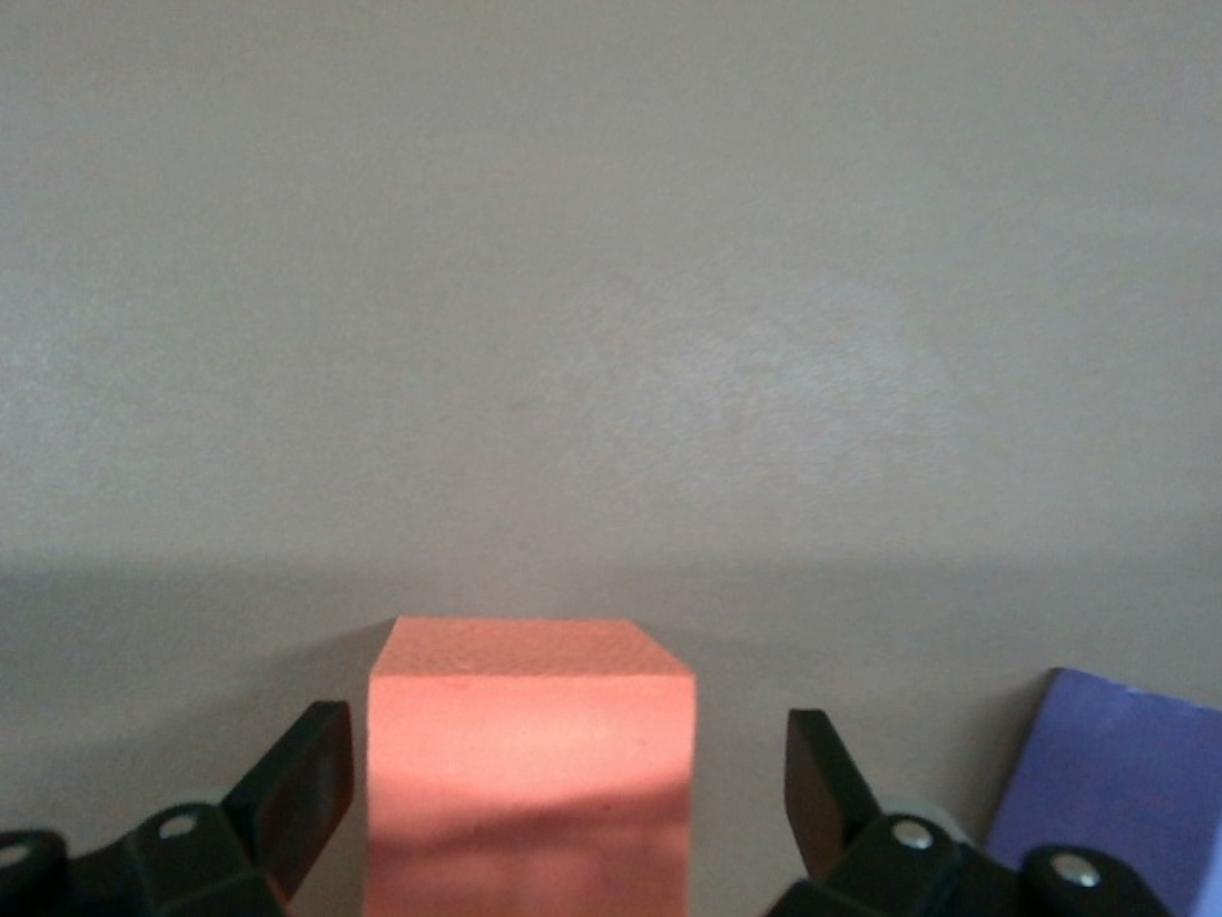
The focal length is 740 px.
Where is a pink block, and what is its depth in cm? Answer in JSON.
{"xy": [531, 740], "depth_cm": 11.9}
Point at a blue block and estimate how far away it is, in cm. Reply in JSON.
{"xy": [1117, 774], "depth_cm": 18.6}
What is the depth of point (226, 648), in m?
0.17
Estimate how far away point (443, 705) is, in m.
0.12
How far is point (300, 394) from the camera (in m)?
0.18
